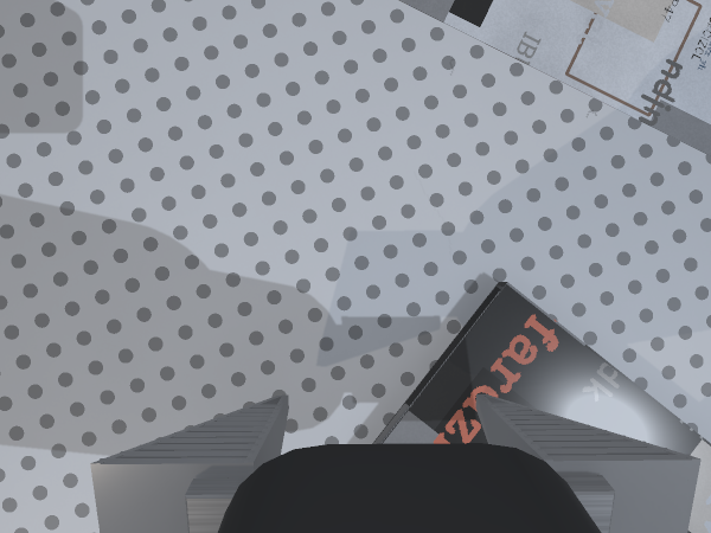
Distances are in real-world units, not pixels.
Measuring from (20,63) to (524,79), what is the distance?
0.180m

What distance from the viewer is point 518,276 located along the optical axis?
0.167 m

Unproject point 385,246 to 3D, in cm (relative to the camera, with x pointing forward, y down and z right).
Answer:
(16.7, -0.7, 1.1)

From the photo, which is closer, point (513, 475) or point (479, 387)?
point (513, 475)

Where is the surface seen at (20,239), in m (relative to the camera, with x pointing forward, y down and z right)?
(0.165, -0.009, -0.118)

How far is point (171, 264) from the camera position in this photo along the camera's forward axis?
166 mm

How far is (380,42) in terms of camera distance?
6.65 inches

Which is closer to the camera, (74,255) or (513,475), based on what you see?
(513,475)

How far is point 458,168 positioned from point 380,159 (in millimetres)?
28

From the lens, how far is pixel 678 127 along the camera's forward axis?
0.557 feet

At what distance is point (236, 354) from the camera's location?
165mm

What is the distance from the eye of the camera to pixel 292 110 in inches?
6.60

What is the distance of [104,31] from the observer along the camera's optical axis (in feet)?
0.549

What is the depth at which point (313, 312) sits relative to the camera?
0.544 ft

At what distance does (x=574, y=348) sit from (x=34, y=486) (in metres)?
0.193

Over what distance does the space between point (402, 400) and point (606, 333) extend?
0.256ft

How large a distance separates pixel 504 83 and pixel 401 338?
100 mm

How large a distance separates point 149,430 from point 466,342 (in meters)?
0.115

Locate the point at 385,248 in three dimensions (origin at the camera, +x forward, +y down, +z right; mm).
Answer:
(167, -7, 11)

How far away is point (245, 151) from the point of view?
16.7 centimetres

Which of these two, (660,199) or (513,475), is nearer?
(513,475)
